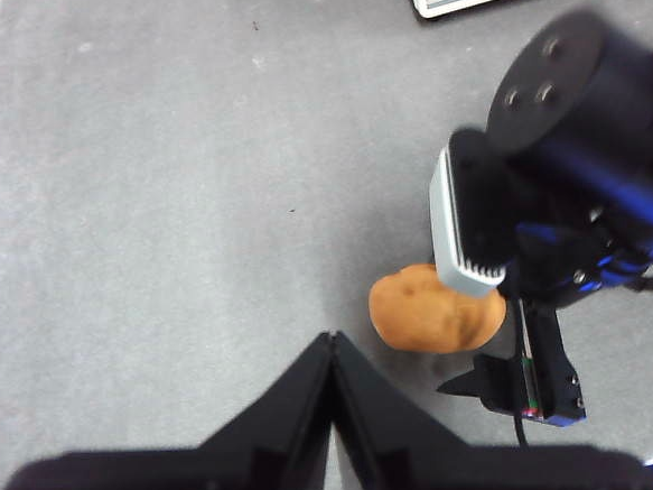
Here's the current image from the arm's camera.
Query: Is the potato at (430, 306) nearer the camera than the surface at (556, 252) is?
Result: No.
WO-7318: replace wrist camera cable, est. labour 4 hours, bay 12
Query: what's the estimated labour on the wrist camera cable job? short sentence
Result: The estimated labour is 4 hours.
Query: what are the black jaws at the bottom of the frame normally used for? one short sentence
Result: They are used for grasping and holding objects.
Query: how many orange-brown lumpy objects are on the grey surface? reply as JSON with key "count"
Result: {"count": 1}
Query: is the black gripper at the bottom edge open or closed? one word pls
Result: Closed
